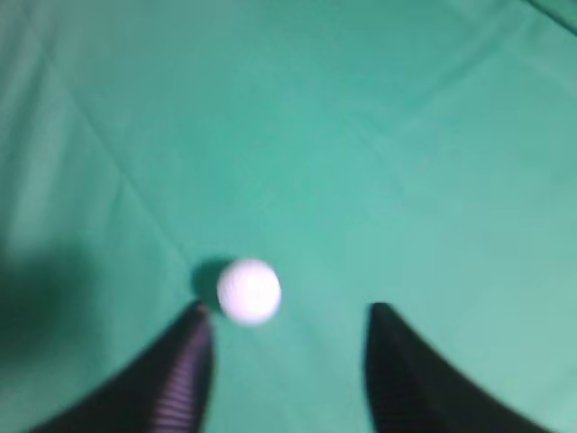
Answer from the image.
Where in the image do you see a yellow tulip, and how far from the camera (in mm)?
I can't spot any yellow tulip.
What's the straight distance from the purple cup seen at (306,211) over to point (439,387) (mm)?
I don't see the purple cup anywhere in the frame.
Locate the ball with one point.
(250,290)
